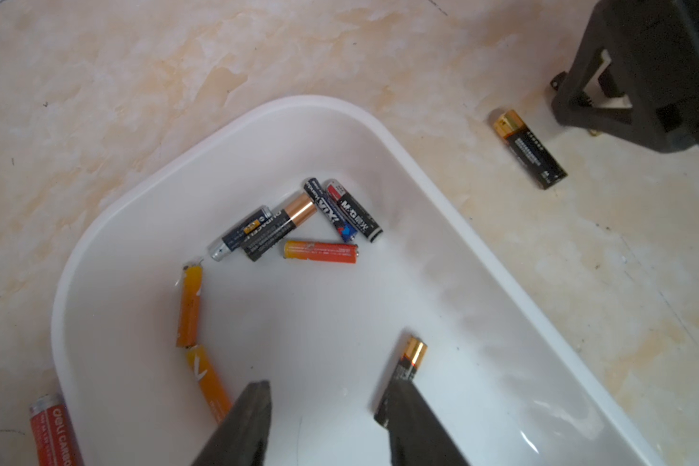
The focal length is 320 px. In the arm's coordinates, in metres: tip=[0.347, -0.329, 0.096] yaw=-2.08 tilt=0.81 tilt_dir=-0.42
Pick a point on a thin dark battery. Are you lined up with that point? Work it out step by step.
Thin dark battery: at (509, 126)
Where the gripper would land if lowered straight down: (339, 370)
Error right in the image ≈ 0.108 m
Error up in the image ≈ 0.129 m
Image right, in the arm's axes = (cos(yaw), sin(yaw)) = (cos(-2.08), sin(-2.08)) = (-0.487, -0.873)
Image up, in the arm's axes = (-sin(yaw), cos(yaw)) = (0.873, -0.487)
Move = error right × image right + error up × image up = 0.108 × (-0.487, -0.873) + 0.129 × (0.873, -0.487) = (0.060, -0.157) m
Goal = tip + move = (0.347, -0.329) + (0.060, -0.157) = (0.407, -0.486) m
Distance to move = √(0.060² + (-0.157)²) = 0.168 m
Lined up (within 0.02 m)? 0.168 ≥ 0.02, so no
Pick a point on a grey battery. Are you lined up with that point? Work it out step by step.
Grey battery: at (231, 240)
Where the gripper would land if lowered straight down: (339, 370)
Error right in the image ≈ -0.063 m
Error up in the image ≈ 0.068 m
Image right, in the arm's axes = (cos(yaw), sin(yaw)) = (cos(-2.08), sin(-2.08)) = (-0.487, -0.873)
Image up, in the arm's axes = (-sin(yaw), cos(yaw)) = (0.873, -0.487)
Move = error right × image right + error up × image up = -0.063 × (-0.487, -0.873) + 0.068 × (0.873, -0.487) = (0.090, 0.022) m
Goal = tip + move = (0.347, -0.329) + (0.090, 0.022) = (0.437, -0.307) m
Distance to move = √(0.090² + 0.022²) = 0.093 m
Lined up (within 0.02 m)? 0.093 ≥ 0.02, so no
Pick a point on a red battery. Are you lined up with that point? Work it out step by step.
Red battery: at (56, 449)
Where the gripper would land if lowered straight down: (339, 370)
Error right in the image ≈ -0.152 m
Error up in the image ≈ -0.036 m
Image right, in the arm's axes = (cos(yaw), sin(yaw)) = (cos(-2.08), sin(-2.08)) = (-0.487, -0.873)
Image up, in the arm's axes = (-sin(yaw), cos(yaw)) = (0.873, -0.487)
Move = error right × image right + error up × image up = -0.152 × (-0.487, -0.873) + (-0.036) × (0.873, -0.487) = (0.043, 0.150) m
Goal = tip + move = (0.347, -0.329) + (0.043, 0.150) = (0.390, -0.179) m
Distance to move = √(0.043² + 0.150²) = 0.156 m
Lined up (within 0.02 m)? 0.156 ≥ 0.02, so no
